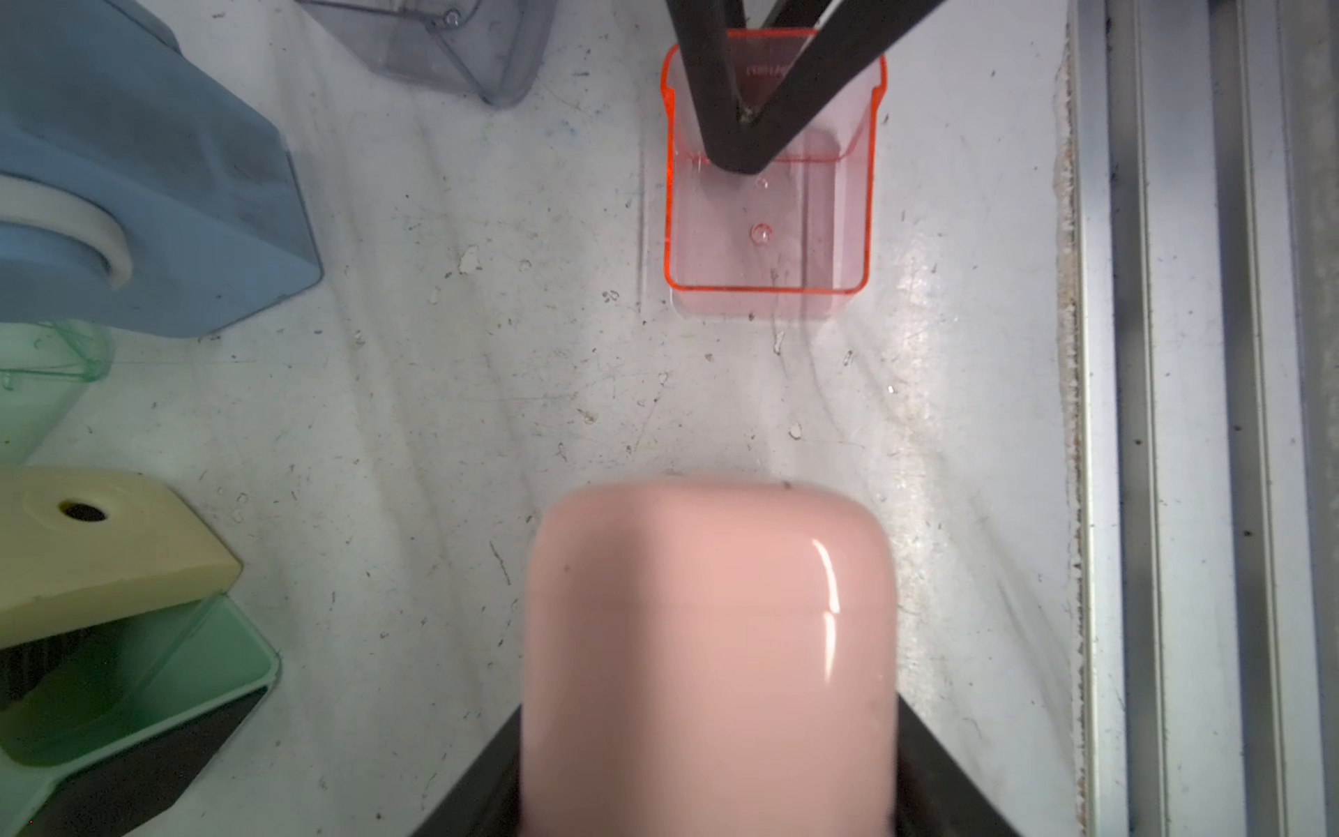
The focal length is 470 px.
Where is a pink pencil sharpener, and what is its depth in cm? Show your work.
Position in the image: (710, 637)
Edges: (524, 657), (895, 657)
Span in the image = 895 - 524 = 371 px
Actual span ≈ 4.9 cm
Depth = focal length * actual span / span in the image = 470 * 4.9 / 371 = 6.2 cm
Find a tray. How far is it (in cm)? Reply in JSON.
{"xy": [768, 247], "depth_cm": 14.1}
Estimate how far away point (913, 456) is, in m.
0.134
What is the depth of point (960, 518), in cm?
13.2
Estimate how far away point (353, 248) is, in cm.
14.8
